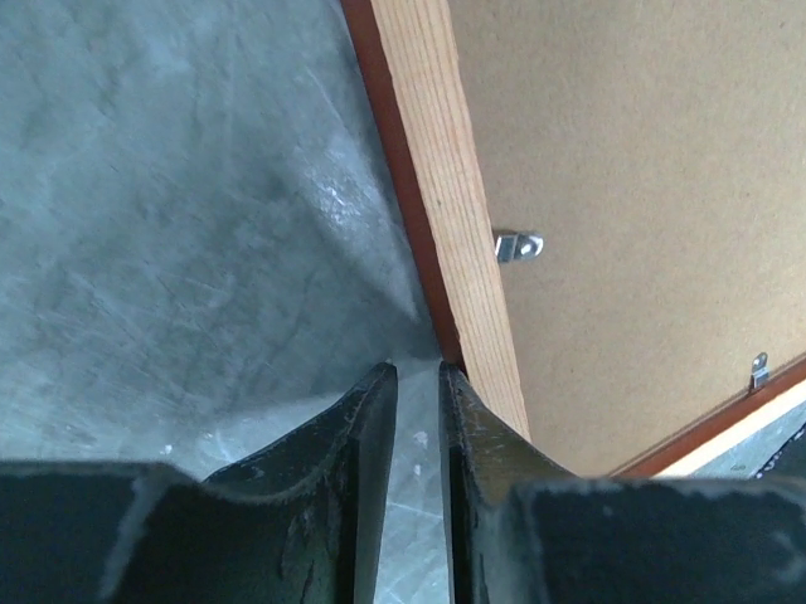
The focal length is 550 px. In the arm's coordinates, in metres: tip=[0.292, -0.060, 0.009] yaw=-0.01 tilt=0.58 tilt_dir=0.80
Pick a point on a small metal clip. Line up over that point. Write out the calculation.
Small metal clip: pixel (761, 374)
Where the gripper would land: (407, 360)
Offset right in the image ~ 0.175 m
Offset up in the image ~ -0.056 m
Image right, in the arm's axes = (cos(yaw), sin(yaw)) = (cos(-0.01), sin(-0.01)) = (1.000, -0.010)
Image up, in the arm's axes = (-sin(yaw), cos(yaw)) = (0.010, 1.000)
Move = offset right * image right + offset up * image up = 0.175 * (1.000, -0.010) + (-0.056) * (0.010, 1.000) = (0.174, -0.058) m
Goal = tip + move = (0.292, -0.060) + (0.174, -0.058) = (0.466, -0.118) m
Length of the move = sqrt(0.174**2 + (-0.058)**2) = 0.183 m
Already lined up (within 0.02 m)? 0.183 >= 0.02, so no
